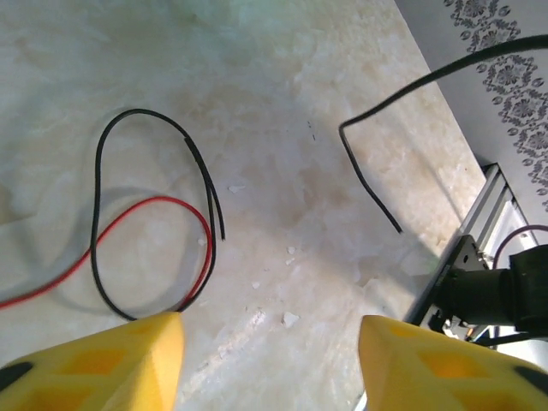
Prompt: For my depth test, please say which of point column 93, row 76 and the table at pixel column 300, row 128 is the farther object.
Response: table at pixel column 300, row 128

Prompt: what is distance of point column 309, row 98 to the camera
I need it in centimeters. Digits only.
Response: 35.2

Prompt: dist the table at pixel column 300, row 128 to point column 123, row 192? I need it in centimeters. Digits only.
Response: 18.1

